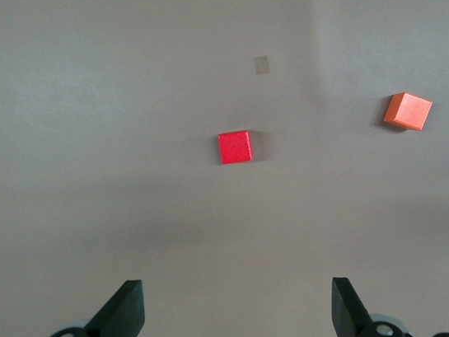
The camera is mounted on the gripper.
If I wanted my jaws lined up with the red block at (234, 143), how far would I slide sideways (cm)? Tell me briefly.

Roughly 3.2 centimetres left.

How far does the hand need to go straight ahead to be even with the red block at (234, 143) (cm)? Answer in a sentence.

It's 37.0 centimetres.

Along the gripper frame's vertical axis, how far is the red block at (234, 143) from where the gripper points (cm)? Tell me briefly.

Should be 6.4 centimetres up.

